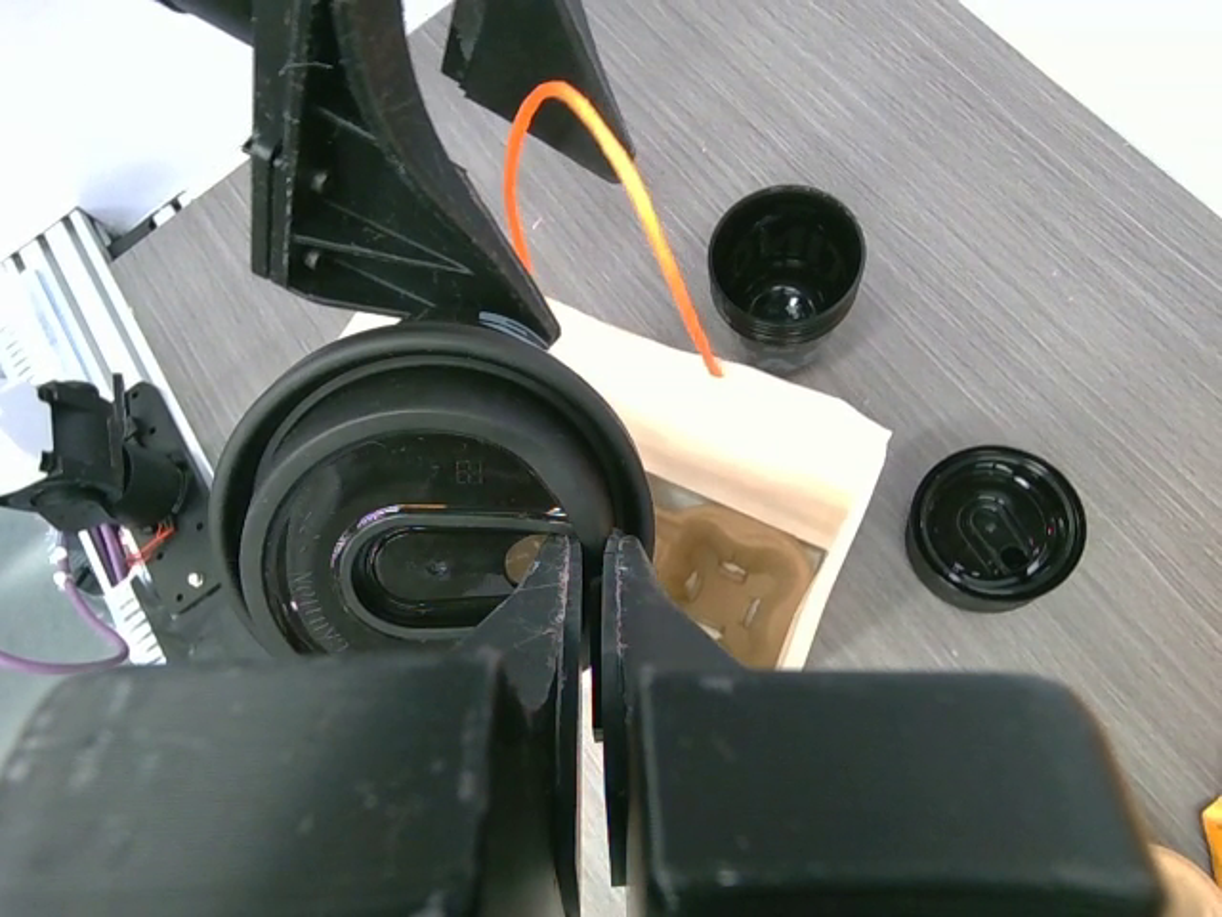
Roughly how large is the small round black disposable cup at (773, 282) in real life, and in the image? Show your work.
Physical size ≈ 9.5 cm
Edge pixels: (738, 336), (831, 196)
Apparent size = sqrt((831 - 738)^2 + (336 - 196)^2) = 168 px
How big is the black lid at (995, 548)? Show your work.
Physical size ≈ 9.2 cm
Edge pixels: (995, 447), (995, 610)
Apparent size = 610 - 447 = 163 px
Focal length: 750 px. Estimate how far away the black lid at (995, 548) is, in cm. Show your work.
Distance from the camera = focal length * physical size / apparent size = 750 * 9.2 / 163 = 42.3 cm
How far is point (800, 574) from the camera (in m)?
0.497
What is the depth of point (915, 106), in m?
0.568
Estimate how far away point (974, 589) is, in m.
0.413
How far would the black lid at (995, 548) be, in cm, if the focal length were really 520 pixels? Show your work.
Distance from the camera = focal length * physical size / apparent size = 520 * 9.2 / 163 = 29.3 cm
